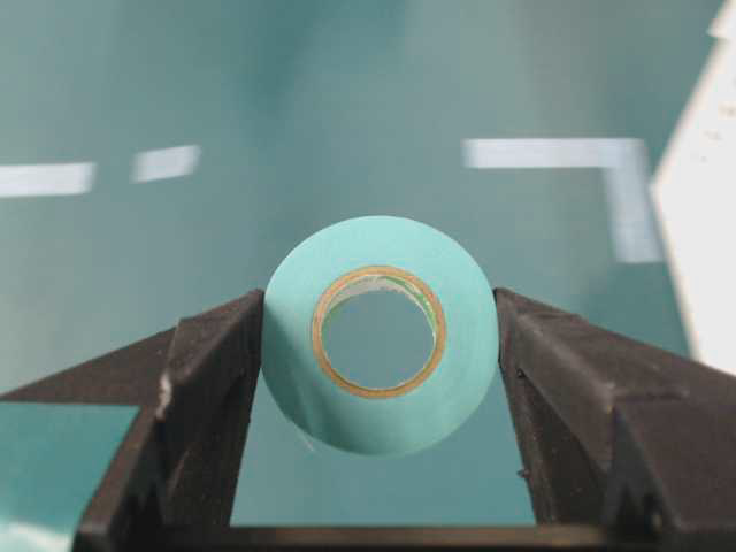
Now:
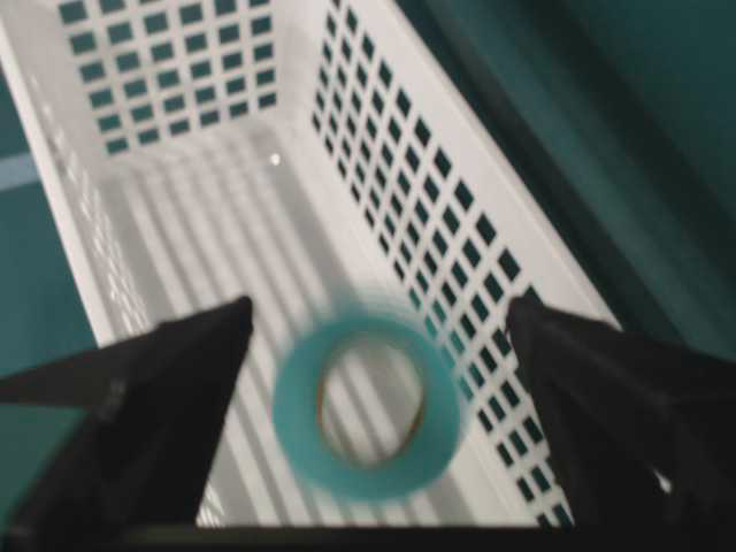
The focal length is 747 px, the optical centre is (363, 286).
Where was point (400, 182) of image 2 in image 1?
out of view
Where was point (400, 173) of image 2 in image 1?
out of view
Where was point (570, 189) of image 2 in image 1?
out of view
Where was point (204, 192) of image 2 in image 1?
out of view
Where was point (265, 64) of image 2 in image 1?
out of view
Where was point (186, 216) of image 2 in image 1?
out of view
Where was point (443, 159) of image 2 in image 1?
out of view
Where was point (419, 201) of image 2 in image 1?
out of view
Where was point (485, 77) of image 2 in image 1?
out of view
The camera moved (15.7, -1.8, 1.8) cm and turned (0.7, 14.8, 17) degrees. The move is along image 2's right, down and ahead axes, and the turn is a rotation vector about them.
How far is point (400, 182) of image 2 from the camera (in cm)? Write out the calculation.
Same point in image 1: out of view, so can't triangulate
Depth ≈ 31.5 cm
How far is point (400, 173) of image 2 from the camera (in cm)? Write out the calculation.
Same point in image 1: out of view, so can't triangulate
Depth ≈ 31.2 cm
